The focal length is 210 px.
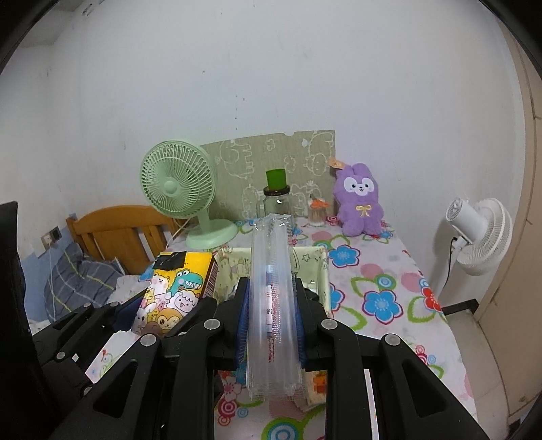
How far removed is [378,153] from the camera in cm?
56.7

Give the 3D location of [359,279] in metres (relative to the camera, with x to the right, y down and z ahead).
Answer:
(0.187, 0.099, 0.396)

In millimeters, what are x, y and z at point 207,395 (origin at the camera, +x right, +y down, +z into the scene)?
(-18, 47, 44)

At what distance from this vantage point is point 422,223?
0.646 m

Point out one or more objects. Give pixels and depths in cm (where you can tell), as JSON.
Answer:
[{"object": "white fan", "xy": [481, 233]}, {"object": "purple plush bunny", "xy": [359, 203], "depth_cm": 52.5}, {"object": "small jar", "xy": [317, 213], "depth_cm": 60.5}, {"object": "clear plastic package", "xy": [271, 298]}, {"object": "pale green fabric storage box", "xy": [312, 267], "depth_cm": 36.5}, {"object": "floral tablecloth", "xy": [383, 298], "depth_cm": 33.9}]

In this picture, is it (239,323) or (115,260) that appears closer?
(239,323)

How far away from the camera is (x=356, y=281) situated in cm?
39.5

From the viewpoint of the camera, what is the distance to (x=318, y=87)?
0.498 metres

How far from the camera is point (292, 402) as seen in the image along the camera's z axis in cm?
20.6

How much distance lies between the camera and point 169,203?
48.7 centimetres

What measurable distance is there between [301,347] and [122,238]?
1.052 metres

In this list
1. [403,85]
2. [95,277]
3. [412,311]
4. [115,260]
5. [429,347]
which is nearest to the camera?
[429,347]

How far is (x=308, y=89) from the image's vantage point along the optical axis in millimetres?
507

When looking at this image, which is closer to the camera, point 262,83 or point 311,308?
point 311,308

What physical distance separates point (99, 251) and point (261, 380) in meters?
1.337

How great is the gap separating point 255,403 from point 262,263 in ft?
0.766

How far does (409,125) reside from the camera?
0.498 metres

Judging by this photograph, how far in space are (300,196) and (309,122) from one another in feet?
0.796
